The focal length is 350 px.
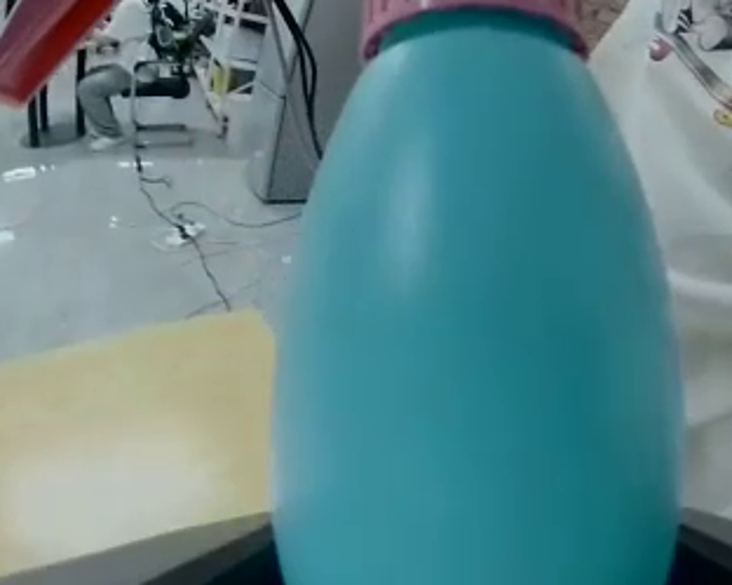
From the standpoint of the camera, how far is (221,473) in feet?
1.213

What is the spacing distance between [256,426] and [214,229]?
6.040ft

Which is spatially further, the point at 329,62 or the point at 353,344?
the point at 329,62

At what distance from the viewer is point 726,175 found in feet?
0.383

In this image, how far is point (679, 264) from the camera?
13.6cm

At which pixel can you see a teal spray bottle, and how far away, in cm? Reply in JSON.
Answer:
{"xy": [484, 370], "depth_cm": 4.6}

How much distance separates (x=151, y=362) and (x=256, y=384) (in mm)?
146

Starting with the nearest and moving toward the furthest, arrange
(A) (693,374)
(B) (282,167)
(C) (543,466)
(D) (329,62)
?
(C) (543,466), (A) (693,374), (D) (329,62), (B) (282,167)

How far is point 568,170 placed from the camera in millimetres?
52

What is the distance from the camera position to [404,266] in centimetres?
5.4

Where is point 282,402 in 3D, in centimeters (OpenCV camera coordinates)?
(-1.6, 2.1, 6.7)

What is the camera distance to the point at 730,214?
0.379 feet

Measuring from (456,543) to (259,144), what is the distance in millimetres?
2532

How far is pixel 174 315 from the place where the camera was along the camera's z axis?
1.509m

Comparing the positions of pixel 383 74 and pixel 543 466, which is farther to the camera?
pixel 383 74

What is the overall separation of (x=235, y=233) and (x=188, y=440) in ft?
5.941

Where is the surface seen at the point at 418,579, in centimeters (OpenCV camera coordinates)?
(0.6, 4.4, 4.4)

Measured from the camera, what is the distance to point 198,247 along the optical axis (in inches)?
74.20
